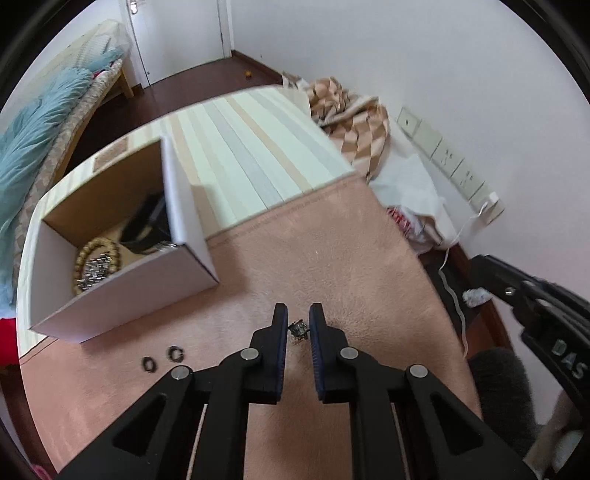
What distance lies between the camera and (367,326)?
6.34 inches

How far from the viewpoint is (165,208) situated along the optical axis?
16.4cm

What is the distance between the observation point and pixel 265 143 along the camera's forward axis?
0.246 meters

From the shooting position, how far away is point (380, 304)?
169 mm

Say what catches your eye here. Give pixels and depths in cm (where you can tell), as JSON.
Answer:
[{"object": "open white cardboard box", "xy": [122, 291], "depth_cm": 11.1}, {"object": "metal watch band", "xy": [94, 275]}, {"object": "striped mattress", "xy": [250, 147], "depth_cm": 24.3}, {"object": "wooden bead bracelet", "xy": [96, 248]}, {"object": "pink blanket", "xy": [332, 258], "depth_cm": 18.5}]

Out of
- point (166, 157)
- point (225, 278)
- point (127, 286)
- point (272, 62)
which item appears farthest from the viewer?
point (272, 62)

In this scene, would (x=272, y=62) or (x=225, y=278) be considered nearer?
(x=225, y=278)

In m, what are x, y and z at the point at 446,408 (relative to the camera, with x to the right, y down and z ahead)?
(0.044, 0.047, 0.043)

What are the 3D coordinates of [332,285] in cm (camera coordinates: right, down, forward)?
(2.8, 2.8, 17.5)

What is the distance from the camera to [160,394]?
49 mm

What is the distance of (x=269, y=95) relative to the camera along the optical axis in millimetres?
307

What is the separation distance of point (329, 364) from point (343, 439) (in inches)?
4.44

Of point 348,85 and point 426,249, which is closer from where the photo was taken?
point 426,249

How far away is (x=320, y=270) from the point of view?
18.0 cm

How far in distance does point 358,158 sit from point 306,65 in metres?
0.741

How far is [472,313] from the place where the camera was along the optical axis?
22.40 inches

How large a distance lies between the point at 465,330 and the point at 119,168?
902 mm

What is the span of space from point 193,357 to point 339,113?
744 millimetres
